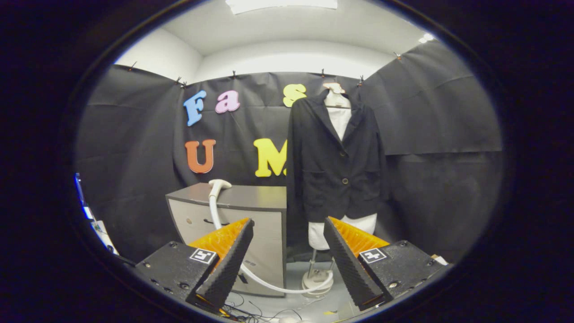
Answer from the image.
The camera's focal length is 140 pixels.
Point to the grey cabinet.
251,197
Locate the black jacket and estimate the distance from the camera (cm).
338,157, 57 centimetres
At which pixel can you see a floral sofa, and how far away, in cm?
I can't tell, because I don't see any floral sofa.
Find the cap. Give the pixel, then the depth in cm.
I don't see the cap anywhere in the frame.
